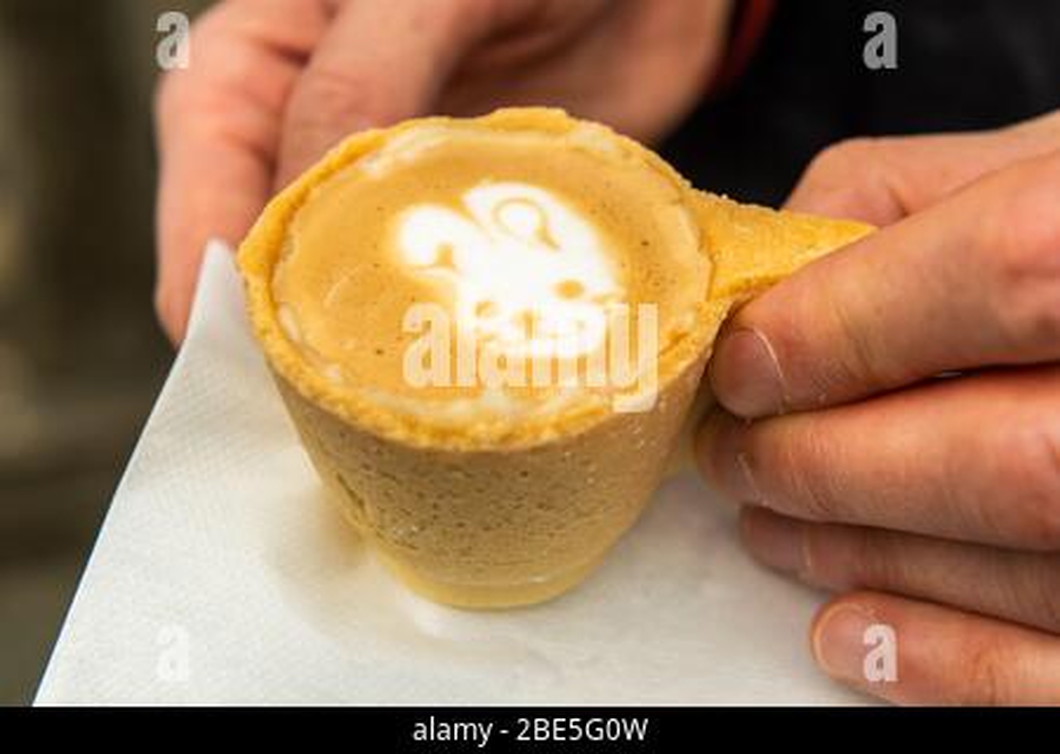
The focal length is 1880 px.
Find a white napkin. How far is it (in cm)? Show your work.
Pixel: (356, 635)
Endpoints: (102, 536), (858, 698)
Span in the image = sqrt((858 - 102)**2 + (698 - 536)**2) = 773 px
True span ~ 10.0 cm
Distance = focal length * true span / span in the image = 1880 * 10.0 / 773 = 24.3 cm
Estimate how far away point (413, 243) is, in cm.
23.4
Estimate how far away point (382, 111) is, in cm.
27.9
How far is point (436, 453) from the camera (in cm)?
21.5
